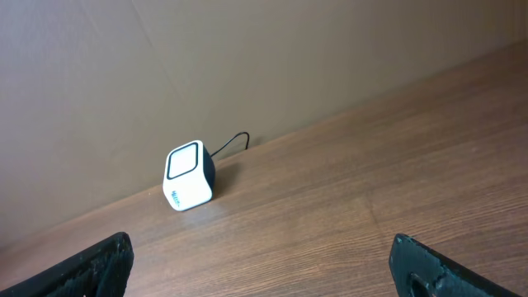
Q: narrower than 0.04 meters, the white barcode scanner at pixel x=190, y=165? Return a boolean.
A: false
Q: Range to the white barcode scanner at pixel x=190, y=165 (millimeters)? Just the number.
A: 522
